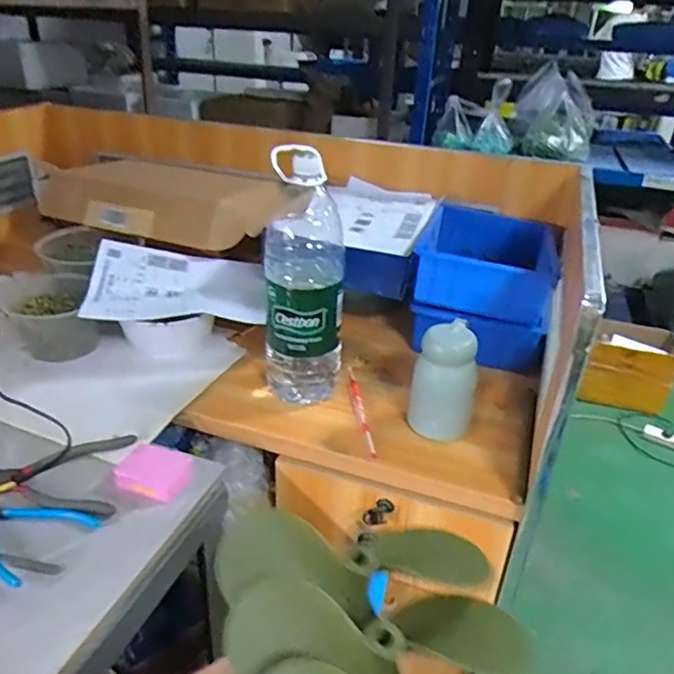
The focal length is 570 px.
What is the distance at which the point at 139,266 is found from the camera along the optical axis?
0.91 meters

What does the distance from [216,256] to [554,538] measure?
4.265 feet

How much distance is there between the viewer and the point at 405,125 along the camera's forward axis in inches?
95.68

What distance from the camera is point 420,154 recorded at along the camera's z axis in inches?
42.04

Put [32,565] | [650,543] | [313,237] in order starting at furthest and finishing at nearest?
[650,543]
[313,237]
[32,565]

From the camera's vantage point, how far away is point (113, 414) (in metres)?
0.82

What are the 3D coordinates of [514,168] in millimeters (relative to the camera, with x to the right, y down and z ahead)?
(326, -309, 1050)

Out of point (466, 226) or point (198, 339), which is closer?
point (198, 339)

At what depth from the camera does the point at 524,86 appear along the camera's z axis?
2.10 meters

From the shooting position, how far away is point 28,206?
1.34m

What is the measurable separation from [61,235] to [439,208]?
2.160 feet

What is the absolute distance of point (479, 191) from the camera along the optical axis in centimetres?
109.3

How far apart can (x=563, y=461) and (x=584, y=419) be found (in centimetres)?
24.6

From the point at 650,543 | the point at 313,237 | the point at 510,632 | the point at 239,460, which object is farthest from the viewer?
the point at 650,543

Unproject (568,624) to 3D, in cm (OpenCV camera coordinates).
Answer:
(53.2, 66.1, 131.8)

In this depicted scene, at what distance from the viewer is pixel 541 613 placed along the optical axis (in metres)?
1.30

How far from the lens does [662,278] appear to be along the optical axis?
248.1cm

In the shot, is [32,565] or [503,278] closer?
[32,565]

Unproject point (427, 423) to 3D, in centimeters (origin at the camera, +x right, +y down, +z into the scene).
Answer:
(11.5, 11.1, 73.0)

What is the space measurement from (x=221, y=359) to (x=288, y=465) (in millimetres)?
232

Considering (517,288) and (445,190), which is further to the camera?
(445,190)

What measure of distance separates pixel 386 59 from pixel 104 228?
157.6 cm

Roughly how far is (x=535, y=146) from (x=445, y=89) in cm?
66.0
